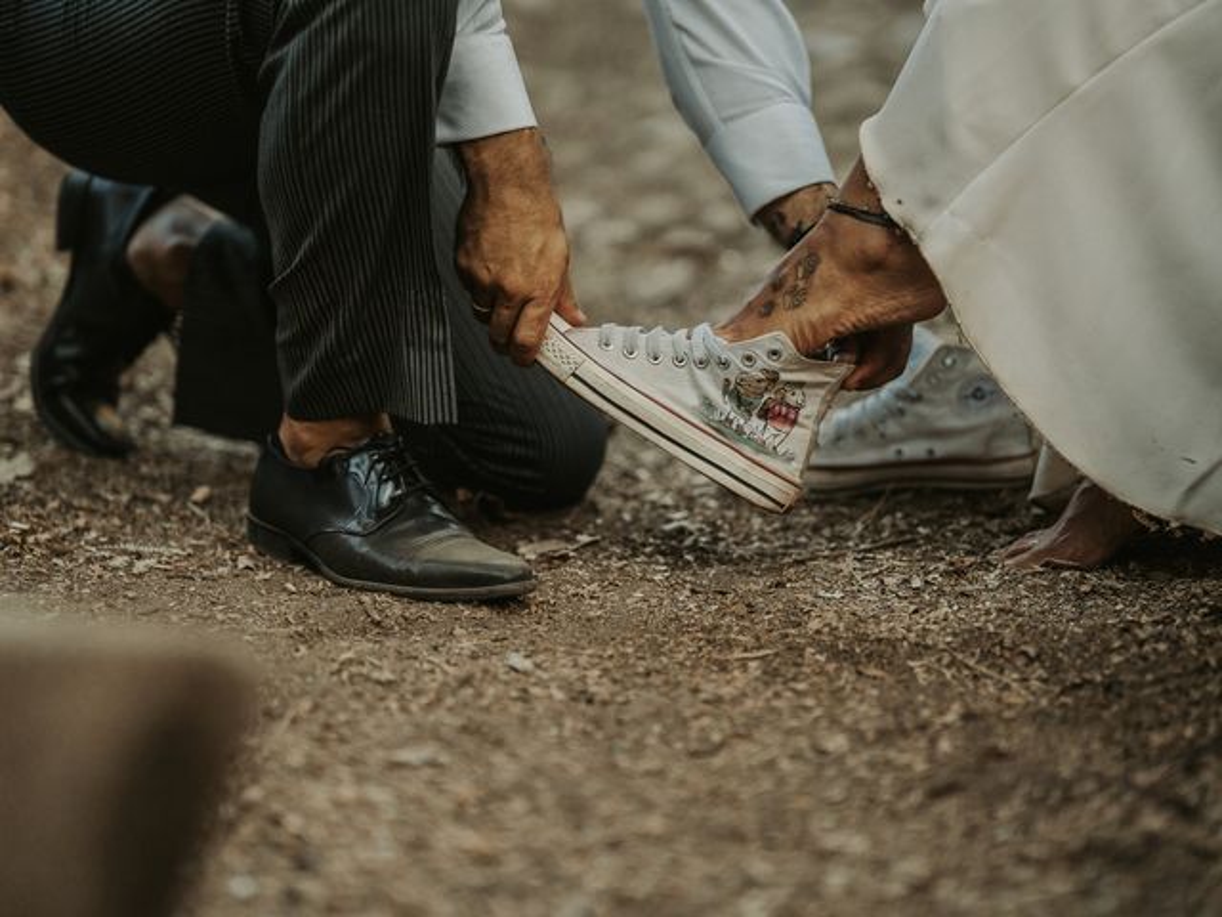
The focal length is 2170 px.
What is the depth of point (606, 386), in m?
1.929
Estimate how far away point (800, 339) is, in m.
1.929
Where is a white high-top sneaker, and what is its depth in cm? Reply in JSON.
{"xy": [707, 398], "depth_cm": 193.9}
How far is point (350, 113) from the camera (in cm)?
179.3
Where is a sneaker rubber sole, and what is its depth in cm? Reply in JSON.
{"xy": [665, 426], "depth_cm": 193.6}
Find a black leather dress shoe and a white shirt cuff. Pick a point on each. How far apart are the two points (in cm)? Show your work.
Black leather dress shoe: pixel (377, 528), depth ≈ 191.1 cm
White shirt cuff: pixel (770, 155), depth ≈ 215.9 cm
Gap across the image ≈ 51.4 cm
Depth gap = 215.9 − 191.1 = 24.8 cm
Total distance = √(gap across the image² + depth gap²) = √(51.4² + 24.8²) = 57.1 cm
